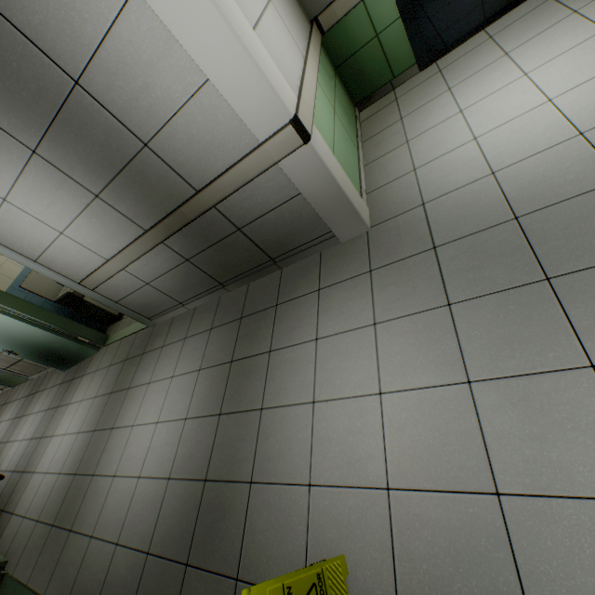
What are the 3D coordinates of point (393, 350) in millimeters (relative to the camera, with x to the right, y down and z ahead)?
(629, 350, 1945)

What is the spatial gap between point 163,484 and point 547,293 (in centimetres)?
319

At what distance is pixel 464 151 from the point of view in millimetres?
2480

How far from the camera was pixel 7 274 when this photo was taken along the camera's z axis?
487cm

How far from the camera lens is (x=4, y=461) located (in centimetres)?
554

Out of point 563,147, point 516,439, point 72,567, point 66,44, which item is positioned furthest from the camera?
point 72,567

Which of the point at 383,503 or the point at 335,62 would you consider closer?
the point at 383,503

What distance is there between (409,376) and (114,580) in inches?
113

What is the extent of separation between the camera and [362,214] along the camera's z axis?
2615 millimetres

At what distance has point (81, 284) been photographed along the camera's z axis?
3.74 metres

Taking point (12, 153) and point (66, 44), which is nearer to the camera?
point (66, 44)

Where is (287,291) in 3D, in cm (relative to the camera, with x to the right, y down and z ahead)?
(-10, -6, 296)

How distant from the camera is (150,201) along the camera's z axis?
2.65 m

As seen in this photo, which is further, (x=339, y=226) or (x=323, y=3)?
(x=323, y=3)

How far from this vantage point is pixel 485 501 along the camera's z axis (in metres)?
1.31

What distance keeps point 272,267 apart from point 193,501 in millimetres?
2183

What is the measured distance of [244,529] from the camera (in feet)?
6.36

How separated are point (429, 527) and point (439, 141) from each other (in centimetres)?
292

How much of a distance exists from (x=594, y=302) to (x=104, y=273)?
4.27m

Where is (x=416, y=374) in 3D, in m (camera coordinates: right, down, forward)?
(0.71, 0.46, 1.78)

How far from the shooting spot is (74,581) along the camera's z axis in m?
2.67

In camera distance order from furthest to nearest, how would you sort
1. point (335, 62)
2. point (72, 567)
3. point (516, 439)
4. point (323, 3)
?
1. point (335, 62)
2. point (323, 3)
3. point (72, 567)
4. point (516, 439)

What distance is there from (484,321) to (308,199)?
61.8 inches
